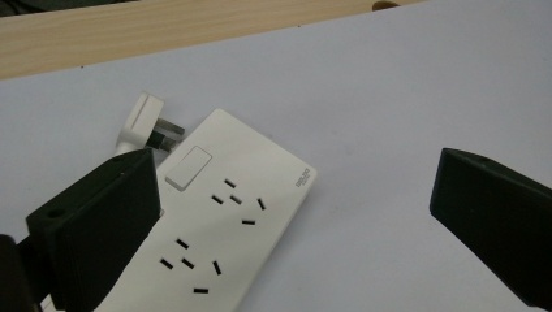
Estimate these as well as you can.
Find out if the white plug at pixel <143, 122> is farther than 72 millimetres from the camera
Yes.

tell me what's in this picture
a white power strip and its plug are lying on a pale surface, with two dark gripper fingers at the sides.

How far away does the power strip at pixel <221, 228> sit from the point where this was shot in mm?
The depth is 163 millimetres.

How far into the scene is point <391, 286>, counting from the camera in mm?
185 millimetres from the camera.

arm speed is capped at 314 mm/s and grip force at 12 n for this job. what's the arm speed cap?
314 mm/s

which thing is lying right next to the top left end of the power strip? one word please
plug

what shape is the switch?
it's a rectangle with slightly rounded corners.

